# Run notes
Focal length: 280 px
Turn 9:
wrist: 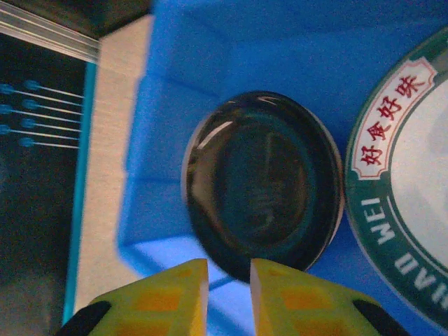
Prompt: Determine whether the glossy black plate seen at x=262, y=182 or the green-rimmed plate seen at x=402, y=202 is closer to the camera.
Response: The green-rimmed plate.

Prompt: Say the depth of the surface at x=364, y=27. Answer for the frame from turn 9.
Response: 20.0 cm.

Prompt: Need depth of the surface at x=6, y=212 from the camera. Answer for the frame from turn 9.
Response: 51.4 cm.

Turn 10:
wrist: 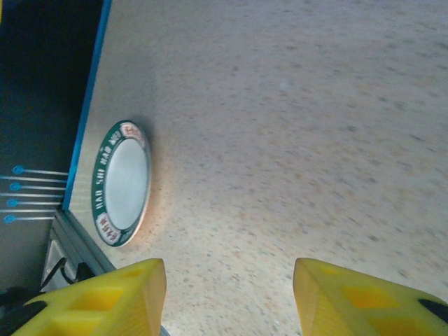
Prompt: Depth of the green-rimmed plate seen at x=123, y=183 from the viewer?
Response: 40.7 cm.

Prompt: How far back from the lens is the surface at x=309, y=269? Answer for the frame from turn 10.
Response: 7.9 cm.

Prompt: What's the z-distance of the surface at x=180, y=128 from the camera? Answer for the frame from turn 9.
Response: 26.3 cm.

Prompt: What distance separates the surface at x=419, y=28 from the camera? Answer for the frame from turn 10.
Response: 16.7 cm.

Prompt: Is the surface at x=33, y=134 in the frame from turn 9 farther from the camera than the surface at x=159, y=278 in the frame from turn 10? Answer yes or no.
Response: Yes.

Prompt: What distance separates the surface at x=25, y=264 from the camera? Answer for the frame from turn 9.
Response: 54.8 cm.

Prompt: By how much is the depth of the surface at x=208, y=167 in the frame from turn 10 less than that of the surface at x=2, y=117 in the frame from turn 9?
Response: 20.9 cm.

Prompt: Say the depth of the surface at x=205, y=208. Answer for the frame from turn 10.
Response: 28.4 cm.

